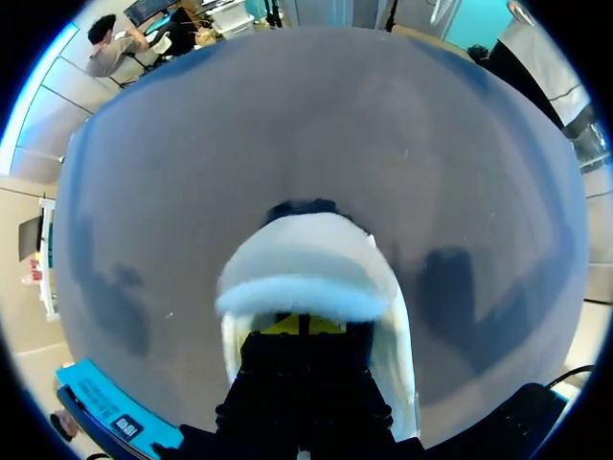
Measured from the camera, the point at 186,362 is seven inches away.
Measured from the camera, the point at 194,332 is seven inches away.
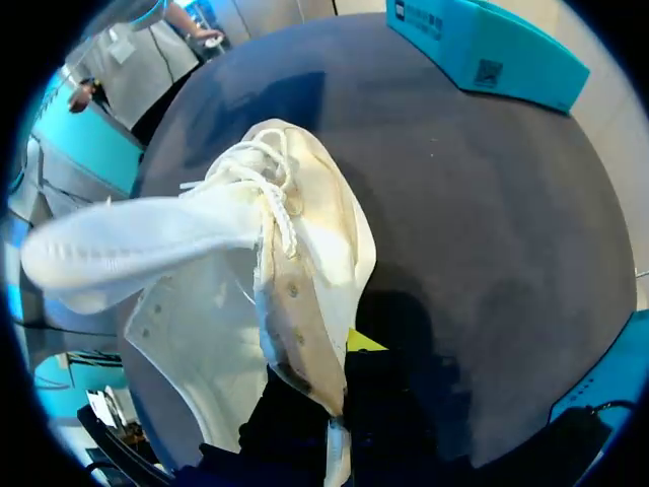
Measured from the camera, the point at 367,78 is nine inches away.
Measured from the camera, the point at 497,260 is six inches away.
